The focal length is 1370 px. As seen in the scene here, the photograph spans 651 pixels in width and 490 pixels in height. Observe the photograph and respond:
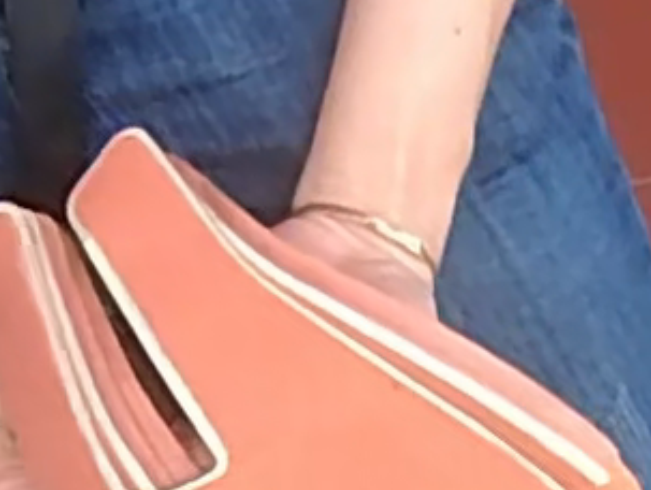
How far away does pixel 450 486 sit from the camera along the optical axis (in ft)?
1.161

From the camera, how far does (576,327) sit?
19.63 inches

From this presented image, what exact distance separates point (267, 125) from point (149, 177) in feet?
0.226

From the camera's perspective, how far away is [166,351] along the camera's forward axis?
388mm

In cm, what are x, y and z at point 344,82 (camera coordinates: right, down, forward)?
(0.6, -5.3, 44.6)

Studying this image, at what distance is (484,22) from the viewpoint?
43.8 cm

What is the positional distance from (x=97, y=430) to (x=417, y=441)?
0.089 metres

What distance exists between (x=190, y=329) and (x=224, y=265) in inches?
0.87

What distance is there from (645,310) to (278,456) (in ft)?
0.672

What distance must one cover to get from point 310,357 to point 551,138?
0.549ft

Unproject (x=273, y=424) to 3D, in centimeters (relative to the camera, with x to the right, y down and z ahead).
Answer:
(-1.4, 4.9, 36.9)

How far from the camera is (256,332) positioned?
385 mm

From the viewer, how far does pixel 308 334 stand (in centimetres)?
38.1

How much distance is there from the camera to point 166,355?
386 mm

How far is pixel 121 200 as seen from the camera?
1.384ft

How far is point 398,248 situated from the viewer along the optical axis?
1.437 feet

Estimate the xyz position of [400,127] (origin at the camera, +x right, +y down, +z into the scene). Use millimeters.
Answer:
(24, -37, 436)

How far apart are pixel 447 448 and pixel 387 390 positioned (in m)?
0.023
